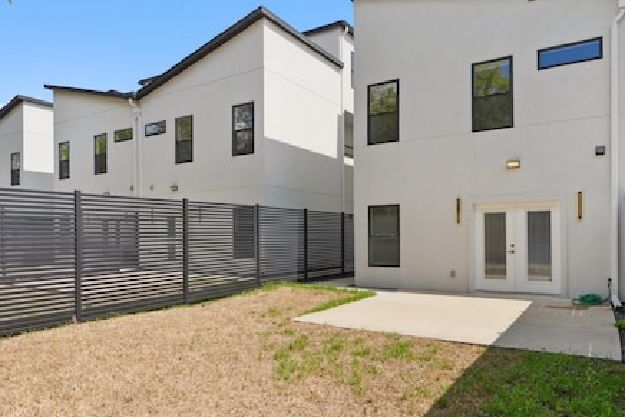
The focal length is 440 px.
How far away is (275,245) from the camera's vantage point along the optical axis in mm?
11277

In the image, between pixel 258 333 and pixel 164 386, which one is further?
pixel 258 333

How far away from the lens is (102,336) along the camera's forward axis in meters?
6.24

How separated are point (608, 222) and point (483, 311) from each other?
3195mm

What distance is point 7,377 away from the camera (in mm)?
4584

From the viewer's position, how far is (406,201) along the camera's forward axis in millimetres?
10402

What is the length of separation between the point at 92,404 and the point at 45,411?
0.34 meters

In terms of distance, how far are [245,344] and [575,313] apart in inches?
211

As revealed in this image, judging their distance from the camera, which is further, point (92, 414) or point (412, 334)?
point (412, 334)

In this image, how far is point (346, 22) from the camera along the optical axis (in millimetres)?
16124

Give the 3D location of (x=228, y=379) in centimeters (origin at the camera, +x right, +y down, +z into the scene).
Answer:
(-82, 170, 438)

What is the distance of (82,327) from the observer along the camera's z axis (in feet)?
22.3

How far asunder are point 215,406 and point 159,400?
0.55 m

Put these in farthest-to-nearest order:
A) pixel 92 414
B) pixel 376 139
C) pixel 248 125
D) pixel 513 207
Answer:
1. pixel 248 125
2. pixel 376 139
3. pixel 513 207
4. pixel 92 414

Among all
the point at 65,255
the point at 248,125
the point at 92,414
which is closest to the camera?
the point at 92,414

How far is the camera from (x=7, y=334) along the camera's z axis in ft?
20.6

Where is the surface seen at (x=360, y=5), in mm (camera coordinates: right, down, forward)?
(1245, -5134, 11384)

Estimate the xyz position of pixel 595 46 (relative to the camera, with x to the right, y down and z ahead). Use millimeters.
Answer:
(5502, -3135, 8408)

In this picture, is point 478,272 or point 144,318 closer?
point 144,318

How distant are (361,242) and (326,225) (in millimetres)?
2392

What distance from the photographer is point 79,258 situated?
7.04m

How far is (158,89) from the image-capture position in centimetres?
1579

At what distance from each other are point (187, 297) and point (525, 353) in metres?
6.28
